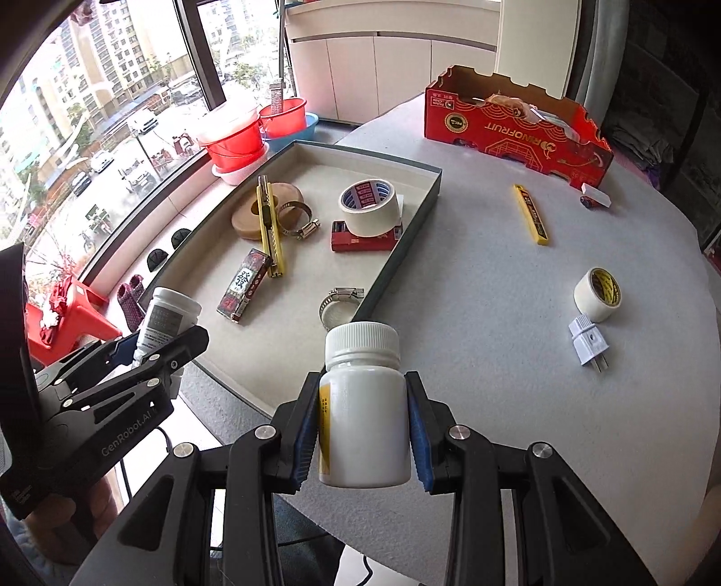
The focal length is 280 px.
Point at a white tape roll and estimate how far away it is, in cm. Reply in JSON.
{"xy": [374, 212], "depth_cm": 21.9}
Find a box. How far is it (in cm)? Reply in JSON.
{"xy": [459, 116], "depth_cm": 31.0}
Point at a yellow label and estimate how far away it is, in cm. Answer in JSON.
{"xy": [324, 422], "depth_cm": 9.4}
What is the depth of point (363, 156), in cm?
29.8
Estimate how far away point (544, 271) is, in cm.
23.8
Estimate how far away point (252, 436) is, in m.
0.07
